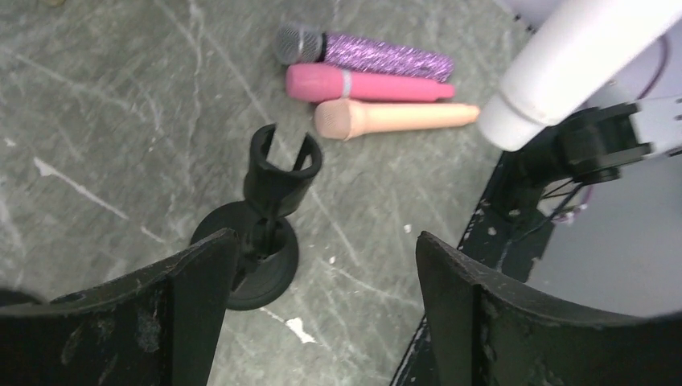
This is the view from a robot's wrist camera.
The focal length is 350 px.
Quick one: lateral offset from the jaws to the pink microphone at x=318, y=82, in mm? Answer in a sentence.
The left/right displacement of the pink microphone at x=318, y=82 relative to the tool tip is 21 mm left.
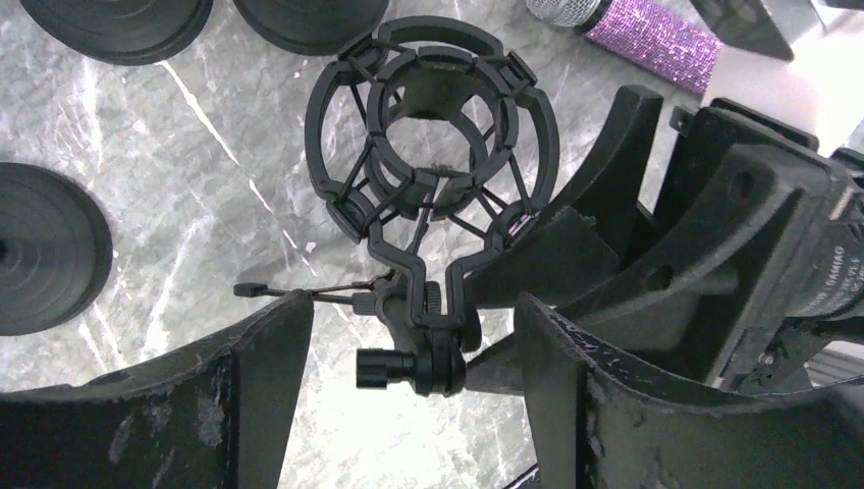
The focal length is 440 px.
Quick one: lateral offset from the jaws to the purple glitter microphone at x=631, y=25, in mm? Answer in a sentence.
The left/right displacement of the purple glitter microphone at x=631, y=25 relative to the tool tip is 150 mm right.
